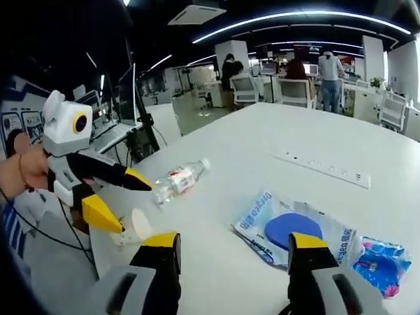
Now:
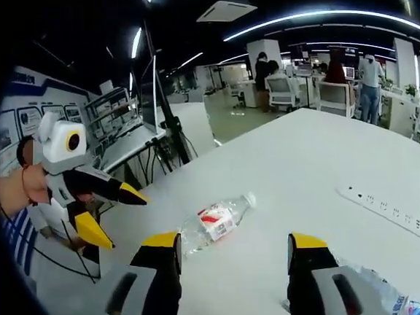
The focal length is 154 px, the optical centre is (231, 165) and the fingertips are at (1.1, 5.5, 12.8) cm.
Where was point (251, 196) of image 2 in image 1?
[206, 160]
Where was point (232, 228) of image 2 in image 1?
[193, 183]
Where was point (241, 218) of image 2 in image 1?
[199, 176]
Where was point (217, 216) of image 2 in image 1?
[181, 172]
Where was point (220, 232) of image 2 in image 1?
[183, 184]
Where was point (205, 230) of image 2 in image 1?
[173, 181]
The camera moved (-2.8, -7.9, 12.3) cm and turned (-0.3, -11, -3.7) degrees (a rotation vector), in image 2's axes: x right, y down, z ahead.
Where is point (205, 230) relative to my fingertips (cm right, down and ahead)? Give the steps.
Match in image 1: (173, 181)
Lens distortion: too large to triangulate
Estimated depth ≈ 25.2 cm
Right of the camera ≈ -4.5 cm
Down from the camera ≈ 11.5 cm
Offset = (right, down, depth) − fingertips = (-4.5, 11.5, 25.2) − (1.1, 5.5, 12.8) = (-5.6, 6.0, 12.4) cm
If I closed now, would that point be between the fingertips? no
